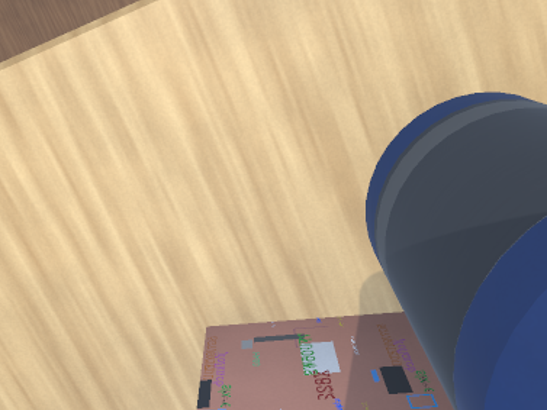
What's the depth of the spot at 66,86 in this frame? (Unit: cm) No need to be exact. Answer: 18
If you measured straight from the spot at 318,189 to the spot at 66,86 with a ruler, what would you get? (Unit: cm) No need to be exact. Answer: 8
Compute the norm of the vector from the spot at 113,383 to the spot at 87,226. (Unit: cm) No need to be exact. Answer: 6
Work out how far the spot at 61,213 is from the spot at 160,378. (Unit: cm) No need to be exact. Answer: 7
